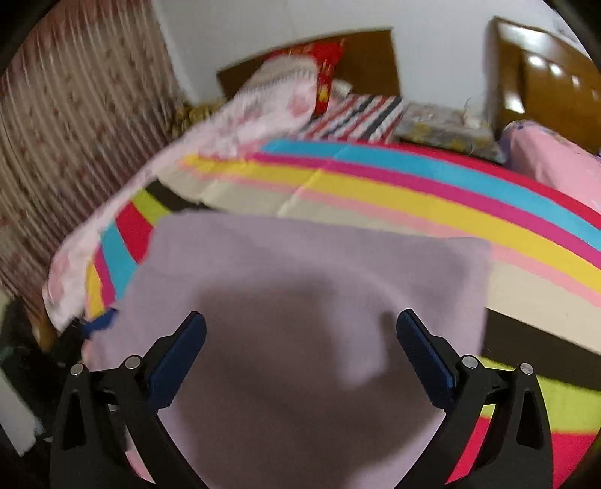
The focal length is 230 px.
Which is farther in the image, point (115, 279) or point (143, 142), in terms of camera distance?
point (143, 142)

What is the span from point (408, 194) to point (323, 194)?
4.37 inches

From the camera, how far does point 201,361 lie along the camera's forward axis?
0.13 meters

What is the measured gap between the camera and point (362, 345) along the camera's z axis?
0.386 feet

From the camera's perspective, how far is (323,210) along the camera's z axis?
27.8 cm

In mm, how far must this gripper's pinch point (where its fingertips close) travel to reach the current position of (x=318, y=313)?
11

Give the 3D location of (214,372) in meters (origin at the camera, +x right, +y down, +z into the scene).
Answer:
(-0.057, 0.080, 0.128)

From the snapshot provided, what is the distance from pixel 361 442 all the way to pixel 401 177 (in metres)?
0.30

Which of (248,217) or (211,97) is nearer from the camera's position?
(248,217)

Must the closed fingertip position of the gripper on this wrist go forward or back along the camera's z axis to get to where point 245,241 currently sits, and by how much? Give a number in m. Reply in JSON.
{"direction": "forward", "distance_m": 0.059}

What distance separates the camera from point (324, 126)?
946 mm

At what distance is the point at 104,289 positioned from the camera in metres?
0.31

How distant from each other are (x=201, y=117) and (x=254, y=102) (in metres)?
0.77

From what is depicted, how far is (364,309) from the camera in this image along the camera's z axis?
0.13 metres

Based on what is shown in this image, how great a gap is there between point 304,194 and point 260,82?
3.933 ft

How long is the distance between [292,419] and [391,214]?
0.733 ft

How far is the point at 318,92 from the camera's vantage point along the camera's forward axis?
3.174 ft

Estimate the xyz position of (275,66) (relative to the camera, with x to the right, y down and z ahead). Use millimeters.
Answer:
(-150, -1026, 1000)

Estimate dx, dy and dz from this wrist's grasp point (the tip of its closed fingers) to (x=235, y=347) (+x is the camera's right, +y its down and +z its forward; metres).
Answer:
(-0.043, 0.026, 0.005)

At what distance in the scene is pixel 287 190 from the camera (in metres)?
0.33

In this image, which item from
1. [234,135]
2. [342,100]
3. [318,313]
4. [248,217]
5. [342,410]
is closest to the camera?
[342,410]

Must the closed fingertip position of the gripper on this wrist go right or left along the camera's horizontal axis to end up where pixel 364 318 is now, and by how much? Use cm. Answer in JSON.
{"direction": "right", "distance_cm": 3.6}

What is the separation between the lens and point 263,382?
0.388 ft

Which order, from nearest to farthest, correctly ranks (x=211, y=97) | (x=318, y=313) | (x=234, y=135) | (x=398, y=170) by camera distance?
(x=318, y=313)
(x=398, y=170)
(x=234, y=135)
(x=211, y=97)

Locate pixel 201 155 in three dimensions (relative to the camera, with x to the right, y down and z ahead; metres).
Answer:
(-0.267, -0.249, 0.543)

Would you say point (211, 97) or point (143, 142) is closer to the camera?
point (143, 142)

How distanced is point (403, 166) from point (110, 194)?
2.09 m
